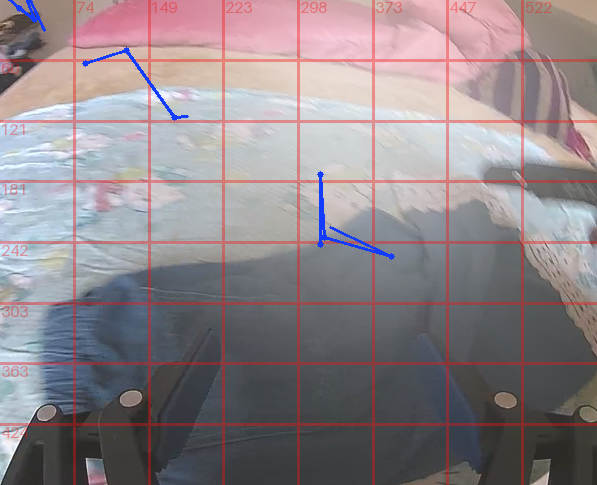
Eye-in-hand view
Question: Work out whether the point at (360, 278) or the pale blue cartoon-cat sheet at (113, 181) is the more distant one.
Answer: The pale blue cartoon-cat sheet at (113, 181) is the more distant one.

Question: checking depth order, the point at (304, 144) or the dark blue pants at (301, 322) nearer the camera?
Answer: Going with the dark blue pants at (301, 322).

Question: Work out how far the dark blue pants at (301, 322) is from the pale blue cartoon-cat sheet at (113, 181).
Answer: Estimated: 270 mm.

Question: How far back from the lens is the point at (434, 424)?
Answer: Depth: 180 mm.

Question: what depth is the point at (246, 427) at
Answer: It's 158 mm away.

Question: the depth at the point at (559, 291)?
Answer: About 278 mm.

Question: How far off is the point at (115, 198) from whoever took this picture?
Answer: 303 mm or so.

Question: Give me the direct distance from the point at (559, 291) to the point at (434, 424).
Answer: approx 243 mm

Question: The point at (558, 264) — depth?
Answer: That's 320 mm.

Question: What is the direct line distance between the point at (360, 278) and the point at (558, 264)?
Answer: 298 mm or so.

